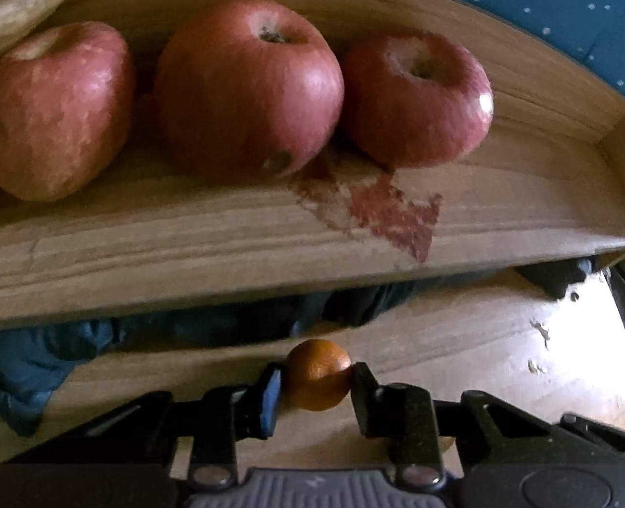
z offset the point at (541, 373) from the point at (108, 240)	92 mm
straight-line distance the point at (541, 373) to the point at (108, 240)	259 mm
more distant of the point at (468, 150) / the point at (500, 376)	the point at (500, 376)
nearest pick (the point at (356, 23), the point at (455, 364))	the point at (356, 23)
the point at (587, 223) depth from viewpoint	186 mm
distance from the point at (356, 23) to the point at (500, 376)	211 mm
